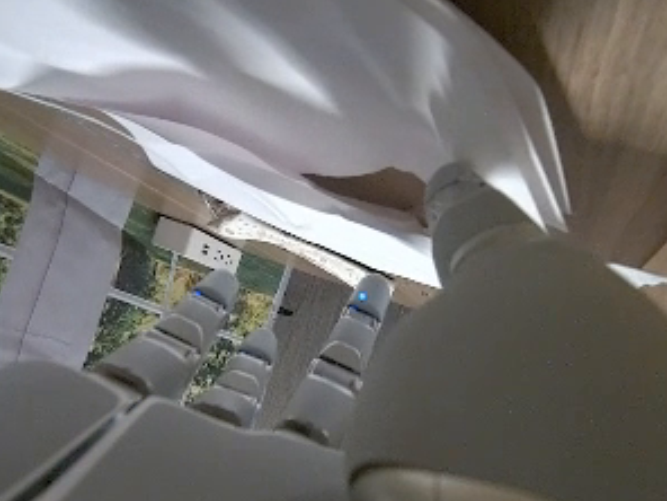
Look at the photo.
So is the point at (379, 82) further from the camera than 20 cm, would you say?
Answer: Nope.
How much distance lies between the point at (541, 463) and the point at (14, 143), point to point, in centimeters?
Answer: About 71.3 cm.
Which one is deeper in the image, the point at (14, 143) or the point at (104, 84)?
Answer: The point at (14, 143).
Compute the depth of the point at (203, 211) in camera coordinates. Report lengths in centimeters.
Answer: About 60.6 cm.
